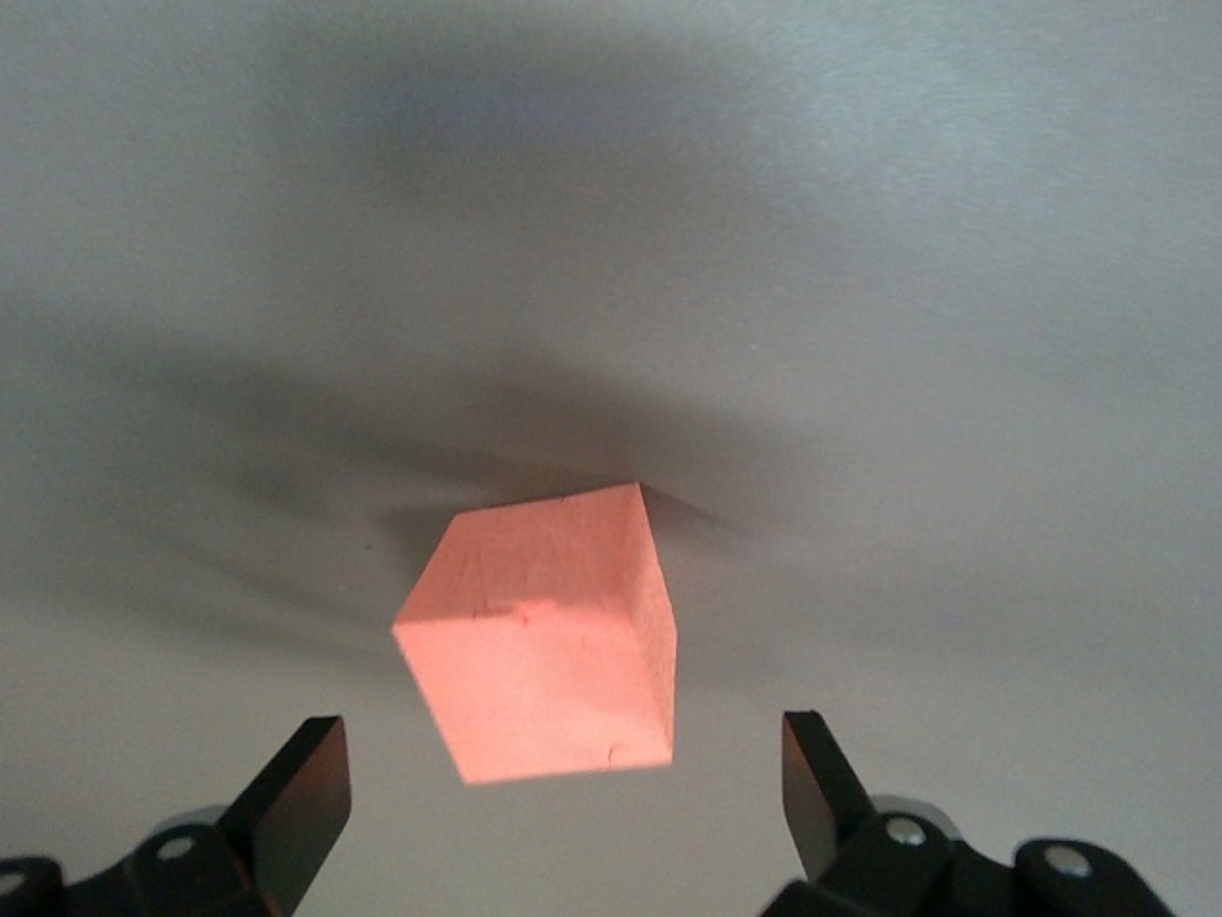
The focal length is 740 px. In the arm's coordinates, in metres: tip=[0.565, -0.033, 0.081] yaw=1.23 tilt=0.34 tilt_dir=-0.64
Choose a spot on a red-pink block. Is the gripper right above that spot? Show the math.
Red-pink block: pixel (537, 619)
Going straight down, the gripper lands at: (583, 648)
Offset right in the image ≈ -0.011 m
Offset up in the image ≈ 0.008 m
Image right, in the arm's axes = (cos(yaw), sin(yaw)) = (cos(1.23), sin(1.23)) = (0.334, 0.942)
Image up, in the arm's axes = (-sin(yaw), cos(yaw)) = (-0.942, 0.334)
Move = offset right × image right + offset up × image up = -0.011 × (0.334, 0.942) + 0.008 × (-0.942, 0.334) = (-0.011, -0.008) m
Goal = tip + move = (0.565, -0.033) + (-0.011, -0.008) = (0.554, -0.041) m
Length of the move = √((-0.011)² + (-0.008)²) = 0.014 m
Lined up (within 0.02 m)? 0.014 < 0.02, so yes
